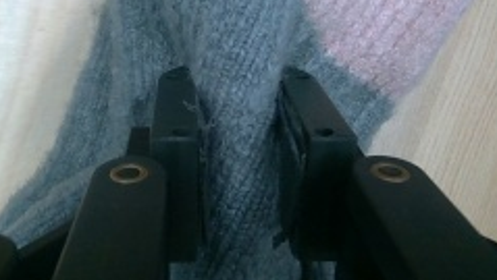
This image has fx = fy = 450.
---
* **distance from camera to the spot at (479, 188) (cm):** 20
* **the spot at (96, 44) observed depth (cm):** 18
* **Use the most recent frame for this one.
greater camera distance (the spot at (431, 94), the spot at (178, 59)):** spot at (431, 94)
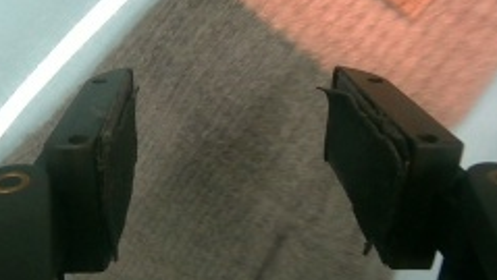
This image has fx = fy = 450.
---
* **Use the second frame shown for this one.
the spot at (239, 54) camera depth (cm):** 15
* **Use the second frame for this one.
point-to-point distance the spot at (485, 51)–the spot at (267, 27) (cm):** 7
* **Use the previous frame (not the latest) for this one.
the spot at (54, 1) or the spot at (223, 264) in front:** spot at (223, 264)
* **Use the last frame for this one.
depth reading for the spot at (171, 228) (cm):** 15
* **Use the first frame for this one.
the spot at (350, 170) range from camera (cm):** 8
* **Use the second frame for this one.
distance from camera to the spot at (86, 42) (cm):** 15
